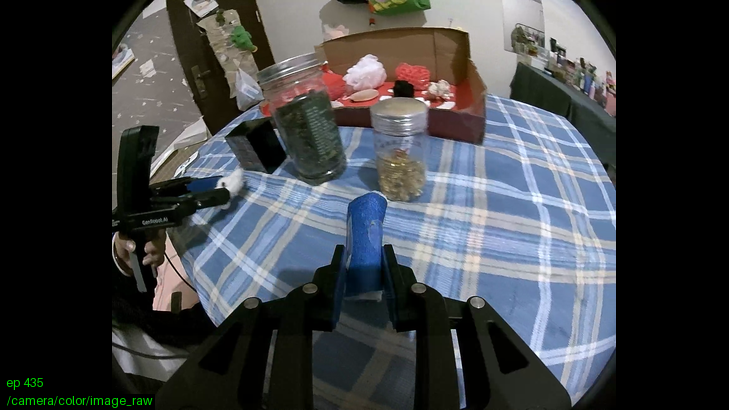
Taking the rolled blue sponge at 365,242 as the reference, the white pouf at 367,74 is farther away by 214 millimetres.
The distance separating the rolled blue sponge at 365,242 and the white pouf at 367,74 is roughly 353 millimetres.
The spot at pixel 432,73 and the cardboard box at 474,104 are 272 millimetres apart.
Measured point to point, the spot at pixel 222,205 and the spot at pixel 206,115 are 1271 millimetres apart.
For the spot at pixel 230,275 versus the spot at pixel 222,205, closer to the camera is the spot at pixel 230,275.
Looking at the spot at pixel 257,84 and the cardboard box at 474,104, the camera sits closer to the cardboard box at 474,104.
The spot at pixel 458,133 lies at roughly 198 millimetres from the camera.
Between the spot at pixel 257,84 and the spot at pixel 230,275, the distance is 1445 millimetres.
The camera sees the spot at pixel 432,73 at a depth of 353 millimetres.
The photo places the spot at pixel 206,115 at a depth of 895 millimetres.
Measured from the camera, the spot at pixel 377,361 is 86 millimetres away.
